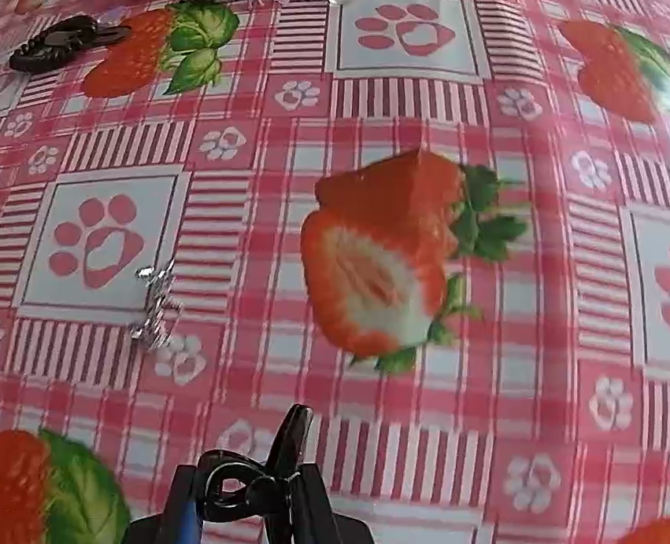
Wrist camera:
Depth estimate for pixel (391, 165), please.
0.187 m
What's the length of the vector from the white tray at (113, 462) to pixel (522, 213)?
white tray not found
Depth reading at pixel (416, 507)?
0.139 m
